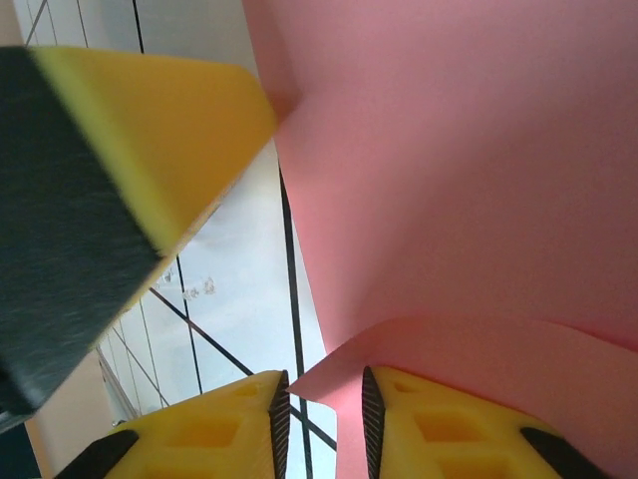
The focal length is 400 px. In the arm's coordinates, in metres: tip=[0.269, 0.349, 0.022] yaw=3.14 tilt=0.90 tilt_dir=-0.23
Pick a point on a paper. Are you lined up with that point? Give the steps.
Paper: at (449, 180)
Going straight down, the gripper lands at: (345, 379)
Error right in the picture ~ 0.021 m
Error up in the picture ~ 0.050 m
Picture right, in the arm's axes = (cos(yaw), sin(yaw)) = (cos(3.14), sin(3.14)) = (-1.000, 0.002)
Picture up, in the arm's axes = (-sin(yaw), cos(yaw)) = (-0.002, -1.000)
Move = error right * picture right + error up * picture up = 0.021 * (-1.000, 0.002) + 0.050 * (-0.002, -1.000) = (-0.021, -0.050) m
Goal = tip + move = (0.269, 0.349) + (-0.021, -0.050) = (0.248, 0.299) m
Distance to move = sqrt((-0.021)**2 + (-0.050)**2) = 0.054 m
Lined up (within 0.02 m)? 0.054 >= 0.02, so no
